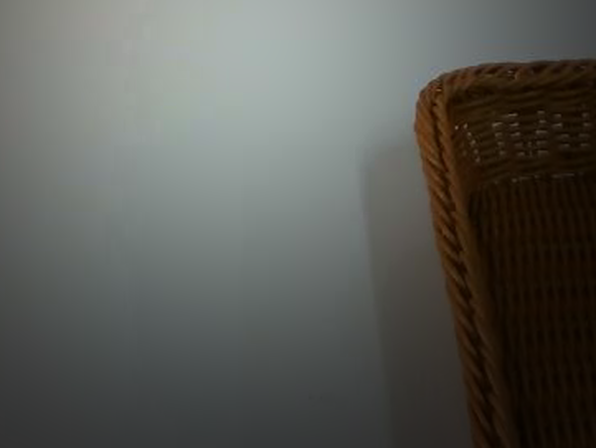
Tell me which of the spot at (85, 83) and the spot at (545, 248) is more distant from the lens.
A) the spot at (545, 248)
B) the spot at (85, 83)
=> B)
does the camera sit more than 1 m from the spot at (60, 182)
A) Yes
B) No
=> B)
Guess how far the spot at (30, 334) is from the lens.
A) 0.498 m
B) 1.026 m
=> A)
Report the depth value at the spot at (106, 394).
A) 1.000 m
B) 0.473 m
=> B)
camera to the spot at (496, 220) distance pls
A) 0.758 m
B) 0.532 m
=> B)
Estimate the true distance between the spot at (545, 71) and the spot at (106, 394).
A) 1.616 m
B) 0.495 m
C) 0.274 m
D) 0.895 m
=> C)
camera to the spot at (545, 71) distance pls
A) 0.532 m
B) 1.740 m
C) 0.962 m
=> A)
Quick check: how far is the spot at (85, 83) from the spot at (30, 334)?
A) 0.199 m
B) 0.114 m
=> A)
